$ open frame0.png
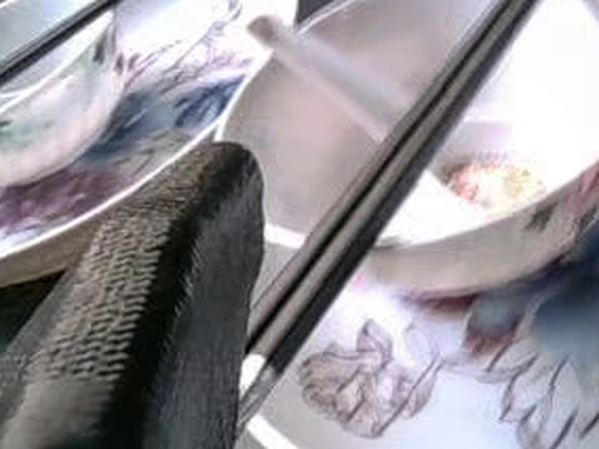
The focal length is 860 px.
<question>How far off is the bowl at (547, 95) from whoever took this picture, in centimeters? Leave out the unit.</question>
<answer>25.8</answer>
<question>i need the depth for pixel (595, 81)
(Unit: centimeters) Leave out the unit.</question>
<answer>24.5</answer>
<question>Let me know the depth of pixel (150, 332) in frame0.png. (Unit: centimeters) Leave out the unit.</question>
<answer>6.6</answer>
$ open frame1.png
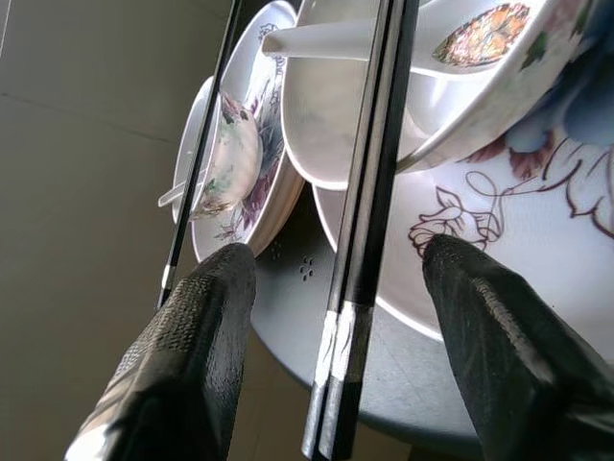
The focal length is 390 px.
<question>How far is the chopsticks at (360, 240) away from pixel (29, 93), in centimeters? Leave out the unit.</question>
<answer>52.5</answer>
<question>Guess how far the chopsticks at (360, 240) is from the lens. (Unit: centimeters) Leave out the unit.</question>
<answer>9.8</answer>
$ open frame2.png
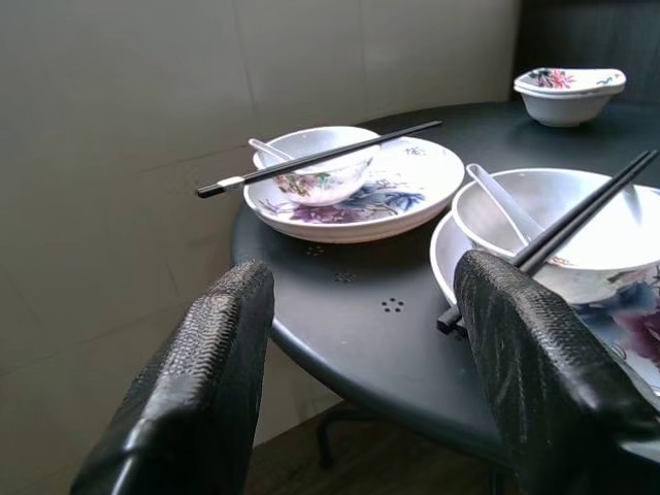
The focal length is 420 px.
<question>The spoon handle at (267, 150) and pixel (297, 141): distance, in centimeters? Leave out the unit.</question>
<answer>4.5</answer>
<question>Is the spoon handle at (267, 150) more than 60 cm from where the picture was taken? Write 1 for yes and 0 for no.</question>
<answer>0</answer>
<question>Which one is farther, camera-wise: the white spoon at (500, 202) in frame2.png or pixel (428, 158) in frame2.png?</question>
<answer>pixel (428, 158) in frame2.png</answer>
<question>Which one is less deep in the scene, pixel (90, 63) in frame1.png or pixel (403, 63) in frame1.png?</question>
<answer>pixel (403, 63) in frame1.png</answer>
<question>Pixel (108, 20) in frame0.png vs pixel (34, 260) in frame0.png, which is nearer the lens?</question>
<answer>pixel (34, 260) in frame0.png</answer>
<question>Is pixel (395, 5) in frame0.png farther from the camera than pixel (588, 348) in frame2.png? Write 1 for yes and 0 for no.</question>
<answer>1</answer>
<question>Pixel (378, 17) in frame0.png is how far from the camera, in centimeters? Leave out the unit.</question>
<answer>28.7</answer>
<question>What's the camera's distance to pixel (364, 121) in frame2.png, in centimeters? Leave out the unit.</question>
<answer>71.3</answer>
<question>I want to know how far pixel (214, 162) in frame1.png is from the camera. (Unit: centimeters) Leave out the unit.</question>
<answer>29.2</answer>
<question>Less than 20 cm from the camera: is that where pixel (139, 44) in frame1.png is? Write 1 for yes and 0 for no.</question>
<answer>0</answer>
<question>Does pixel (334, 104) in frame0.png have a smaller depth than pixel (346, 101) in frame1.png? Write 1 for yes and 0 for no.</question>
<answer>0</answer>
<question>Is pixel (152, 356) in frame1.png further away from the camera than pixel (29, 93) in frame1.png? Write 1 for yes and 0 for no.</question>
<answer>0</answer>
